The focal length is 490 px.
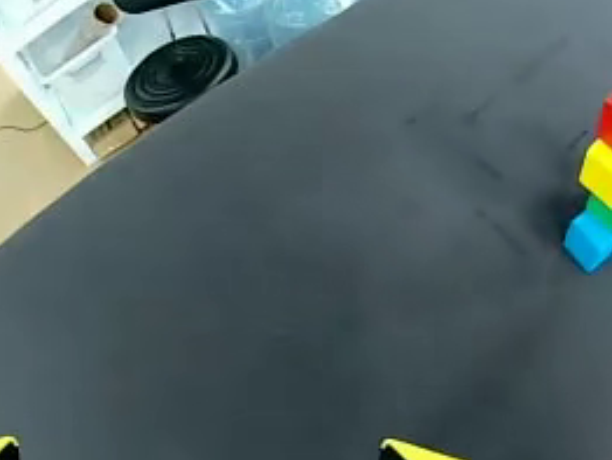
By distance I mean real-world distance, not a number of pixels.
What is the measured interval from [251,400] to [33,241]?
28.4cm

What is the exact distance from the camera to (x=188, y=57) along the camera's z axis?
123.6 cm

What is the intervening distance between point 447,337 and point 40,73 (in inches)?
60.00

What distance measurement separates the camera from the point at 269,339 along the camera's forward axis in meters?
0.34

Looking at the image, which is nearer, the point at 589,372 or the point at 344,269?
the point at 589,372

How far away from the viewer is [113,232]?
419 millimetres

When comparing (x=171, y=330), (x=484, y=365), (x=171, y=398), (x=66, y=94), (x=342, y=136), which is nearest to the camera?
(x=484, y=365)

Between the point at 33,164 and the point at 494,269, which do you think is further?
the point at 33,164

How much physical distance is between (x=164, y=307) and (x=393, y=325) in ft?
0.57

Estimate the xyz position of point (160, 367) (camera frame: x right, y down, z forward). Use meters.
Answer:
(-0.105, 0.101, 0.339)

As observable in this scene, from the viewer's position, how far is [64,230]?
0.43m

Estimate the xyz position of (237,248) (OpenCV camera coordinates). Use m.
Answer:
(-0.054, 0.015, 0.384)

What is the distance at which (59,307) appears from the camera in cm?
38.5

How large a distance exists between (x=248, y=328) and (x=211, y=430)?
0.255 feet

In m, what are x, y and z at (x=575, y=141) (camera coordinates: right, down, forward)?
(0.236, -0.078, 0.374)

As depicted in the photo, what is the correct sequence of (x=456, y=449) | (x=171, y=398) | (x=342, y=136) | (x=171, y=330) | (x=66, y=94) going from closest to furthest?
(x=456, y=449), (x=171, y=398), (x=171, y=330), (x=342, y=136), (x=66, y=94)

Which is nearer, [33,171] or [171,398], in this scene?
[171,398]

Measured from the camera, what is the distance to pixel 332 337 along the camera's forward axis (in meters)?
0.33

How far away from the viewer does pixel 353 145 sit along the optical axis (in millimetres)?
416

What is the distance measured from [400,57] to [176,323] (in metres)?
0.33

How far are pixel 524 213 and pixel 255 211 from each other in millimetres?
215

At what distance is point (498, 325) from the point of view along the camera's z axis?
309 mm

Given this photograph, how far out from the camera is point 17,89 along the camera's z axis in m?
2.09
